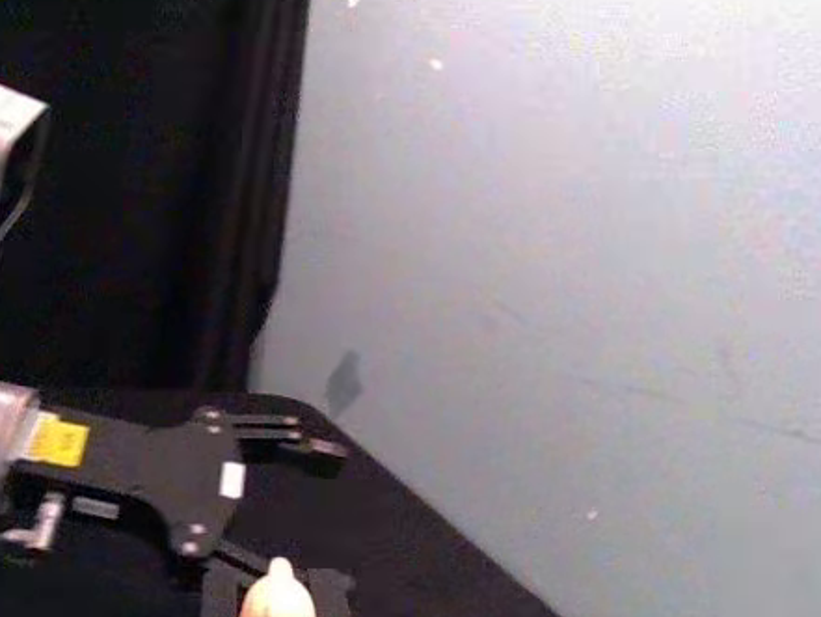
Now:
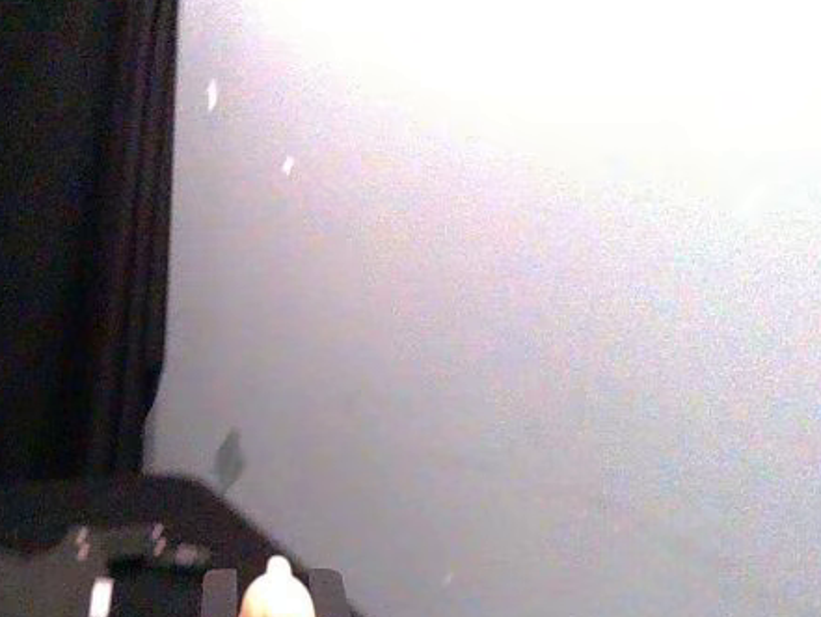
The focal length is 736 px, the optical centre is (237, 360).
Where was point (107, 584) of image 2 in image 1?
[238, 465]
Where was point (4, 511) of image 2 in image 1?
[113, 412]
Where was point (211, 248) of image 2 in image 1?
[341, 160]
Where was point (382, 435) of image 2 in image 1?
[524, 359]
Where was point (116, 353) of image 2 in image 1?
[231, 268]
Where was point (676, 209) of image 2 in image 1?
out of view
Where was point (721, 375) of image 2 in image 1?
out of view
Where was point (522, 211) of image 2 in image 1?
[734, 100]
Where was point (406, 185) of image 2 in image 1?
[583, 78]
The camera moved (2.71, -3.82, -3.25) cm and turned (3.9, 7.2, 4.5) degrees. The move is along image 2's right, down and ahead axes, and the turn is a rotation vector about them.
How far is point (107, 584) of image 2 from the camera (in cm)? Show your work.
In image 1: (238, 465)
Lens distortion: small
With the camera's turn undone = (238, 465) rotated by (-3.9, -7.2, -4.5) degrees = (155, 521)
Parallax in y = 521 - 584 = -63 px
Pixels from centre = 521 - 360 = 161 px
Depth = (focal length × move down - pixels from centre × move ahead) / parallax = (736 × (-3.82) - 161 × (-3.25)) / (-63) = (-2811.52 - (-523.25)) / (-63) = -2288.27 / (-63) = 36.3 cm
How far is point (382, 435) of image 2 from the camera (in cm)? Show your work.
In image 1: (524, 359)
Lens distortion: small
With the camera's turn undone = (524, 359) rotated by (-3.9, -7.2, -4.5) degrees = (423, 390)
Parallax in y = 390 - 435 = -45 px
Pixels from centre = 390 - 360 = 30 px
Depth = (focal length × move down - pixels from centre × move ahead) / parallax = (736 × (-3.82) - 30 × (-3.25)) / (-45) = (-2811.52 - (-97.5)) / (-45) = -2714.02 / (-45) = 60.3 cm
